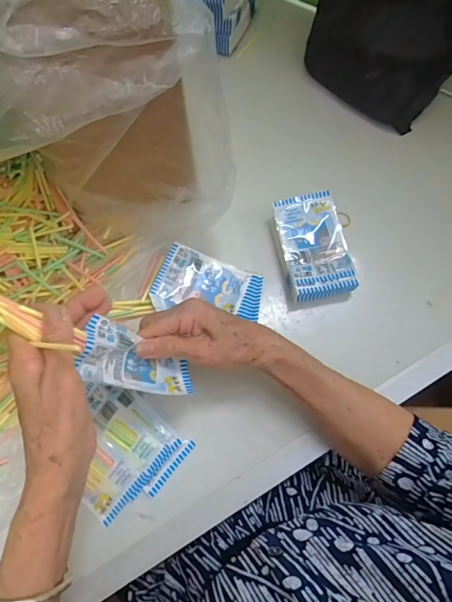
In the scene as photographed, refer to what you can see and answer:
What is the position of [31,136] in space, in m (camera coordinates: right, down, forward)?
(-0.125, -0.106, 0.246)

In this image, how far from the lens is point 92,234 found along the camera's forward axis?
448 mm

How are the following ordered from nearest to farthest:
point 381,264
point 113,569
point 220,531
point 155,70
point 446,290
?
point 155,70 → point 113,569 → point 220,531 → point 446,290 → point 381,264

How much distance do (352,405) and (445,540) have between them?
0.110 metres

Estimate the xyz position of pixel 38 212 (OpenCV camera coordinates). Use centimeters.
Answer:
(-21.4, -10.1, 44.1)

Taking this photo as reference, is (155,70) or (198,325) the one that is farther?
(198,325)

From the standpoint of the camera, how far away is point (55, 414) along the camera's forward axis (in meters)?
0.261

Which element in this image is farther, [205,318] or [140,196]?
[140,196]

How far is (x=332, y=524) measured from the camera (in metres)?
0.332

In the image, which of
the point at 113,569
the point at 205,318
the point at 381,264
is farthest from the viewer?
the point at 381,264

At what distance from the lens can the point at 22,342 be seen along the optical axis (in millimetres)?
285

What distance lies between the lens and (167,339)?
342 mm

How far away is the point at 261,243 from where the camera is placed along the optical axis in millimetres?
469

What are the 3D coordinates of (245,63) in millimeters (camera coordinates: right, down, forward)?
(35, -424, 692)

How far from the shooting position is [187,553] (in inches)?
16.50

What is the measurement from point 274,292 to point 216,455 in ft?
0.592

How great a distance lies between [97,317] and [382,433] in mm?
263

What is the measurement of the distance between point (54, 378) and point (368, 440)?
26.7cm

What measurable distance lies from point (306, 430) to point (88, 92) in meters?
0.341

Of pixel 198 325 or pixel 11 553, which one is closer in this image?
pixel 11 553

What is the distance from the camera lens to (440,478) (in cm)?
34.5

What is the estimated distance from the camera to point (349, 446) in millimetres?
370

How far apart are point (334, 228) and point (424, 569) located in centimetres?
31.0
